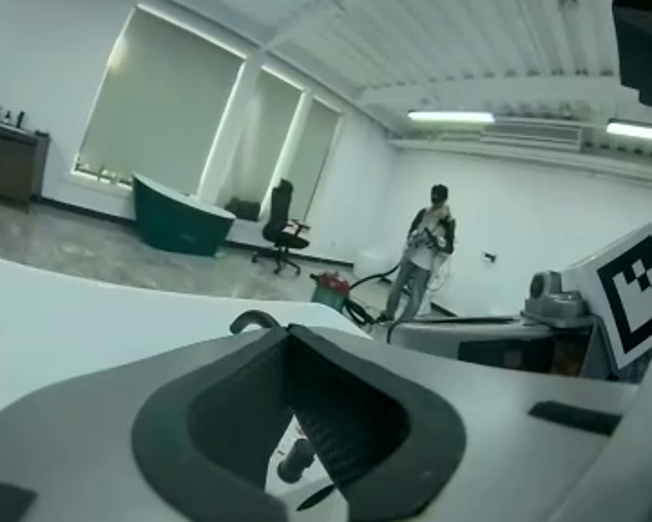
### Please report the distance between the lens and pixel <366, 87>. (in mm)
3621 millimeters

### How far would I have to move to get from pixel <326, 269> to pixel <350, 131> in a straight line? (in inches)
91.8 inches

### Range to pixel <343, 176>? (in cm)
446.4 centimeters

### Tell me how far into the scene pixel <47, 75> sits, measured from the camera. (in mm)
1504 millimeters

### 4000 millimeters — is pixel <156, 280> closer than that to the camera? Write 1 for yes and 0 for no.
1

